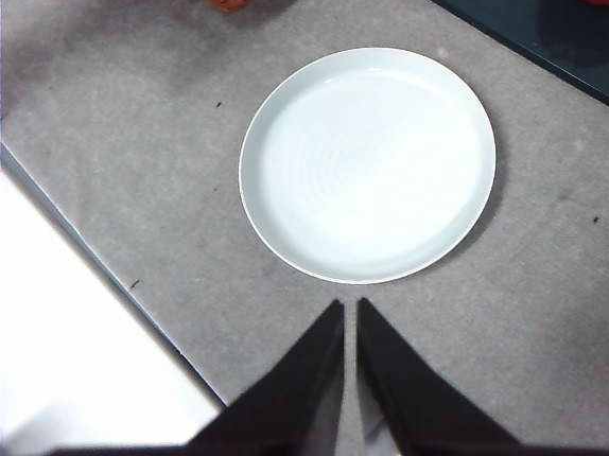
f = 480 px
The tray is how far from the camera? A rough figure will do.

0.36 m

From this photo, how wide is the plate? A rough figure will do.

0.19 m

Say the depth of the plate. A rough figure will do.

0.36 m

